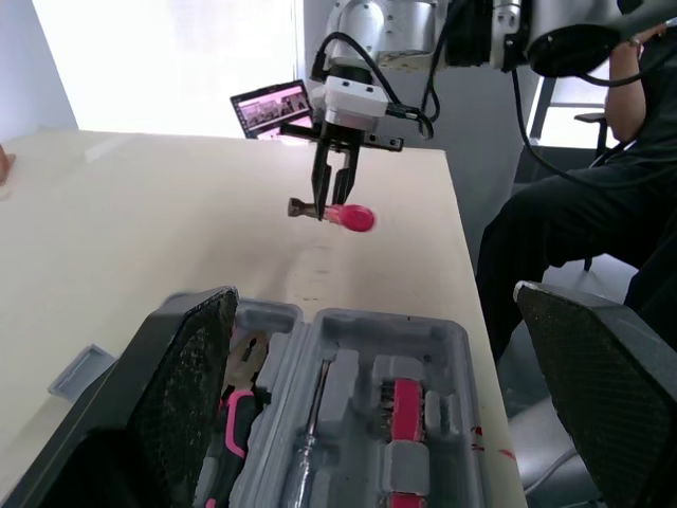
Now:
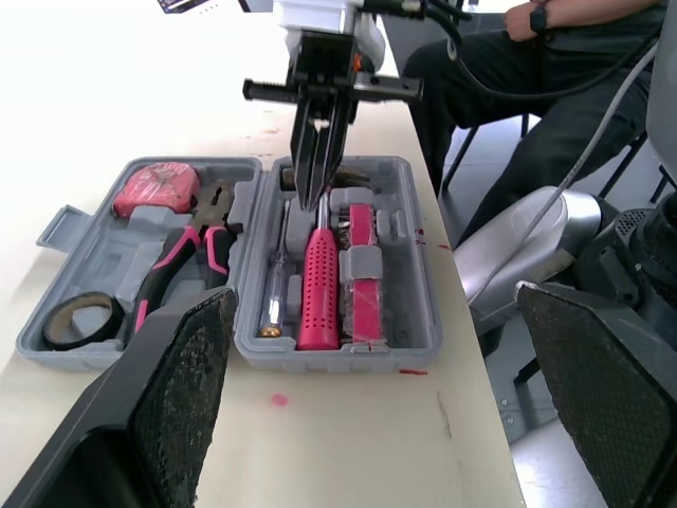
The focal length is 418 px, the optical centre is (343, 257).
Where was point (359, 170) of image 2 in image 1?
[408, 333]
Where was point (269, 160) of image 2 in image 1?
[313, 307]
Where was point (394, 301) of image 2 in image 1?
out of view
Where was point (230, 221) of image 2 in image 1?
[258, 384]
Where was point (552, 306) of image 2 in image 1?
on the gripper
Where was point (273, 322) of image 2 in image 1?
out of view
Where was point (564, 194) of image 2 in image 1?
hidden
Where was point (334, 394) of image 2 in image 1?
out of view
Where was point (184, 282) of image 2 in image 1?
hidden
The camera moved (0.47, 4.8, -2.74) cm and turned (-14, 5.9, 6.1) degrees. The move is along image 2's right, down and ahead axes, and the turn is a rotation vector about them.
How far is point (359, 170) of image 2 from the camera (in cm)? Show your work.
In image 1: (408, 333)
Lens distortion: small
With the camera's turn undone = (408, 333) rotated by (14, -5.9, -6.1) degrees = (366, 225)
Shift in y = 225 − 170 = 55 px
Pixels from centre = 225 − 257 = -32 px
Depth = (focal length × move down − pixels from centre × move ahead) ÷ shift = (418 × 4.8 − (-32) × (-2.74)) ÷ 55 = (2006.4 − 87.68) ÷ 55 = 1918.72 ÷ 55 = 34.9 cm
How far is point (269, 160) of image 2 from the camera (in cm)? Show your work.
In image 1: (313, 307)
Lens distortion: small
With the camera's turn undone = (313, 307) rotated by (14, -5.9, -6.1) degrees = (269, 210)
Shift in y = 210 − 160 = 50 px
Pixels from centre = 210 − 257 = -47 px
Depth = (focal length × move down − pixels from centre × move ahead) ÷ shift = (418 × 4.8 − (-47) × (-2.74)) ÷ 50 = (2006.4 − 128.78) ÷ 50 = 1877.62 ÷ 50 = 37.6 cm
